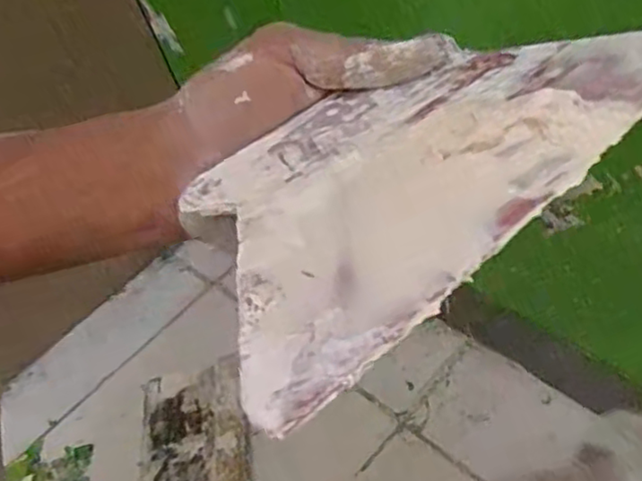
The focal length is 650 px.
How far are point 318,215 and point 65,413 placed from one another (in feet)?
2.024

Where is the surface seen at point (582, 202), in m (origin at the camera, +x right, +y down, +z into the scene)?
(0.178, -0.026, 0.427)

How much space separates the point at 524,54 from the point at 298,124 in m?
0.100

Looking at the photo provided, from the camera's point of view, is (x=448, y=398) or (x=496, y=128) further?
(x=448, y=398)

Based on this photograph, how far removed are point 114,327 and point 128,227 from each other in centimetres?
52.9

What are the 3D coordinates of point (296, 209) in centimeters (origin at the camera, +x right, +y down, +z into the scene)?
(-0.8, -1.0, 23.3)

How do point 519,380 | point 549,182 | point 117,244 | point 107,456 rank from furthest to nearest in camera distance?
point 107,456, point 519,380, point 117,244, point 549,182

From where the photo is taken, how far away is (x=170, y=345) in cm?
76.9

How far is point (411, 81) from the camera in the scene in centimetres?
28.2

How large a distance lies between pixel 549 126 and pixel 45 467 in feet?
2.172

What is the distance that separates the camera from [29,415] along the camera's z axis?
74.9 cm

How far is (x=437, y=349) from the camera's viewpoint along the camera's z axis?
69.7cm

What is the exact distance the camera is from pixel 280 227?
9.00 inches

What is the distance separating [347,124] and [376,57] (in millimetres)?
31

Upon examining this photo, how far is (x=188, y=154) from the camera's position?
29.1 cm

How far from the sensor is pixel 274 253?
218 mm

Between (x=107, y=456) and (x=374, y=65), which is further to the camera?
(x=107, y=456)

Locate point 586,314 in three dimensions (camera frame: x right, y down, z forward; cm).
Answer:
(21.9, 6.1, 51.3)

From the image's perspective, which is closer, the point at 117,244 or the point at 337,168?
the point at 337,168

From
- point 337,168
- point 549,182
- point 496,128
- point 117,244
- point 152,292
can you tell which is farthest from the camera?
point 152,292

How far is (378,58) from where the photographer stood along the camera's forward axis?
0.898ft

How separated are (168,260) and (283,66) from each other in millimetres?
620

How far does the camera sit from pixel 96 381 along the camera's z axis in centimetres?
76.1
